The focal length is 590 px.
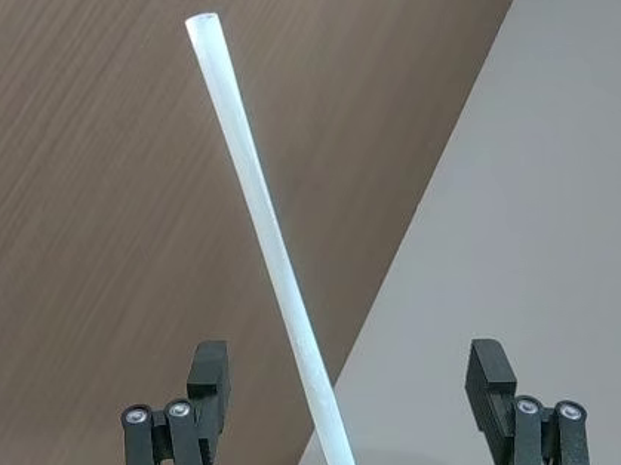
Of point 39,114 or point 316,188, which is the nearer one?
point 39,114

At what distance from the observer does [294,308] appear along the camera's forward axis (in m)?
0.163

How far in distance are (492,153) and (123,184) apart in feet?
1.908

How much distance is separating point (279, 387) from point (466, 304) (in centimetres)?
27.5

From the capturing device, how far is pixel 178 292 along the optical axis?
1.559 ft

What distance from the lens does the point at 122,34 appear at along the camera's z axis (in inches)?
13.80

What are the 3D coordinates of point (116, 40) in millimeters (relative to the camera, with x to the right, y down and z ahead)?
(-115, -114, 349)

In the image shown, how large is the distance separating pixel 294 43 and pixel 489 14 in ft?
1.526

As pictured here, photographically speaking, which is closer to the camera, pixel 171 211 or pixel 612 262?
pixel 171 211

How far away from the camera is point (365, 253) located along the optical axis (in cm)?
75.1

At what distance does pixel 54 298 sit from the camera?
376 mm

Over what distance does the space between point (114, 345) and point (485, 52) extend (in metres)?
0.694

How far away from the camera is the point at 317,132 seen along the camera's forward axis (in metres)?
0.568

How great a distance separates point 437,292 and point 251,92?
43.7 cm

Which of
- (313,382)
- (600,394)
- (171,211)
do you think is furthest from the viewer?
(600,394)

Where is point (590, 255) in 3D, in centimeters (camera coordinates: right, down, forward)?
(35.5, 2.9, 72.5)

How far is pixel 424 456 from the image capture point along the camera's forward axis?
0.736 metres

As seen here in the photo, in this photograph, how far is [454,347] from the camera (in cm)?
76.1

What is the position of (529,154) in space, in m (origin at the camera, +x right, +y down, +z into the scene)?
(0.304, -0.108, 0.799)

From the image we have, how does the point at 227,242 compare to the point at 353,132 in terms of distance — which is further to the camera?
the point at 353,132

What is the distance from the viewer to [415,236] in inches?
32.65

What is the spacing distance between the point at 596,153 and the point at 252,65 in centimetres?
52.3

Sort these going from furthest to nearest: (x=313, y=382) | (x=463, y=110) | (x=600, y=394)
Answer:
(x=463, y=110) → (x=600, y=394) → (x=313, y=382)
